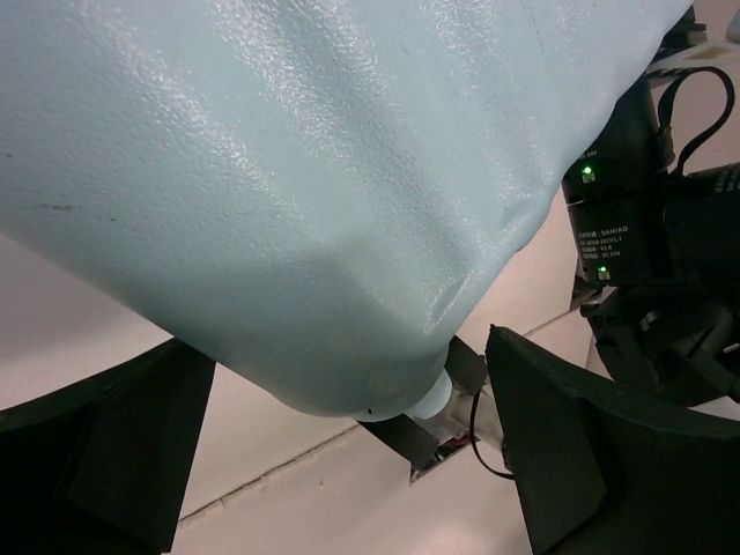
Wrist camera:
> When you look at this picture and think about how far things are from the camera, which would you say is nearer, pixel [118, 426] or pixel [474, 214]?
pixel [118, 426]
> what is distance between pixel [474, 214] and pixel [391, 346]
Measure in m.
0.038
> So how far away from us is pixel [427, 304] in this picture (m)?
0.112
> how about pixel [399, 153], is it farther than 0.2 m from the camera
No
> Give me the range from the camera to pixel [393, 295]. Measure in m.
0.105
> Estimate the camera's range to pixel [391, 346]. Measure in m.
0.111
